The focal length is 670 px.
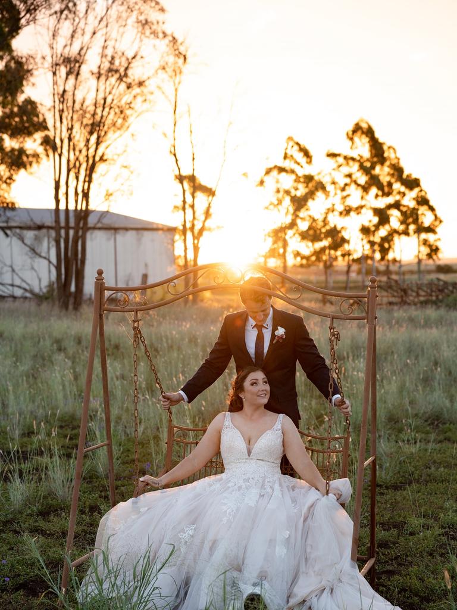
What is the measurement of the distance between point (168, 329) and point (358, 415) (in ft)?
18.4

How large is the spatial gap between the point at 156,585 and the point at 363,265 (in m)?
35.3

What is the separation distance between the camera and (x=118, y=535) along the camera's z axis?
4.05m

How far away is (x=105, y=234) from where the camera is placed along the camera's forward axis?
92.0 feet

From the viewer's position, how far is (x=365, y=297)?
400cm

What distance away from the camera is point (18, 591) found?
4336mm

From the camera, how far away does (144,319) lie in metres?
15.5

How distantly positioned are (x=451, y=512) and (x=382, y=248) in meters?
33.0

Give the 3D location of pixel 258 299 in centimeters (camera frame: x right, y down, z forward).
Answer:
(20, -4, 439)

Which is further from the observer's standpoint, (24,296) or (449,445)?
(24,296)

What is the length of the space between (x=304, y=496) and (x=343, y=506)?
1826mm

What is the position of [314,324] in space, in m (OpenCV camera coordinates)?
(1.92, 0.43, 14.89)

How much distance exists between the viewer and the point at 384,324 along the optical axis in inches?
595

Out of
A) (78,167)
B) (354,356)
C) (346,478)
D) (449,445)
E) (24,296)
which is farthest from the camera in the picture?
(24,296)

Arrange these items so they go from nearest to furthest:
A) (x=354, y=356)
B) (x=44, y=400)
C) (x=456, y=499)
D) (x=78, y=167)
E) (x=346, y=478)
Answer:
(x=346, y=478), (x=456, y=499), (x=44, y=400), (x=354, y=356), (x=78, y=167)

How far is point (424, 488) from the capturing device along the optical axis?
20.6 ft

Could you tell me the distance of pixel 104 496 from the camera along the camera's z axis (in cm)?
625

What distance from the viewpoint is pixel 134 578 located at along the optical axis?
3227 mm

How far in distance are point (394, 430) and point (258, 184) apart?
24.5 meters

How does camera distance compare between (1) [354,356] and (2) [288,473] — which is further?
(1) [354,356]

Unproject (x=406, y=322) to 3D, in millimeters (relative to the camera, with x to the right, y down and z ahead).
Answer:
(4398, 433, 16453)

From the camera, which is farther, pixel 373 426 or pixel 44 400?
pixel 44 400

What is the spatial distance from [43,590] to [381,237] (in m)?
34.9
